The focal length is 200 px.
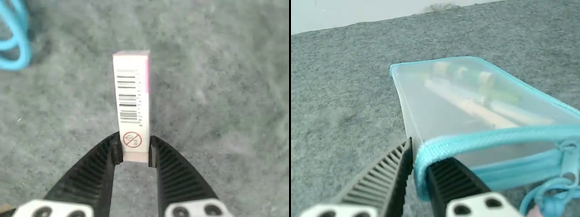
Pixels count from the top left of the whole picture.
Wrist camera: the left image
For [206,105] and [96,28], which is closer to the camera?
[96,28]

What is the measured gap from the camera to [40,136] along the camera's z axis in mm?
149

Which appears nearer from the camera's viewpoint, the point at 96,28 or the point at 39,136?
the point at 96,28

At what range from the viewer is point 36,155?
155 mm

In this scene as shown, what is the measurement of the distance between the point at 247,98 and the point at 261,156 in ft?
0.180

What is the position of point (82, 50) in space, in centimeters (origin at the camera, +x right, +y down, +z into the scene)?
(-4.3, -3.7, 13.1)

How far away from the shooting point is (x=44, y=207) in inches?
2.76

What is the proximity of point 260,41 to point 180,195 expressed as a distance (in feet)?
0.379

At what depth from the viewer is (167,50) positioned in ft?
0.443

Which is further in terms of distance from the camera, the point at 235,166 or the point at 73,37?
the point at 235,166

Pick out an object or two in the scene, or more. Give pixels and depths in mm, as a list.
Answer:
- barcode (132, 97): 109 mm

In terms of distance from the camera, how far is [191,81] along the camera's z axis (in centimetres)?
14.3

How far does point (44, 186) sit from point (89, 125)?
2.59 inches

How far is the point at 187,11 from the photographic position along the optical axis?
12.8cm

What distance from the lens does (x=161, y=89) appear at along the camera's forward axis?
143 mm

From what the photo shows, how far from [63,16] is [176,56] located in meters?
0.074

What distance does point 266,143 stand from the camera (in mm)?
164

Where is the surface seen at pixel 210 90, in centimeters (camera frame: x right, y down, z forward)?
(4.4, -1.3, 14.6)
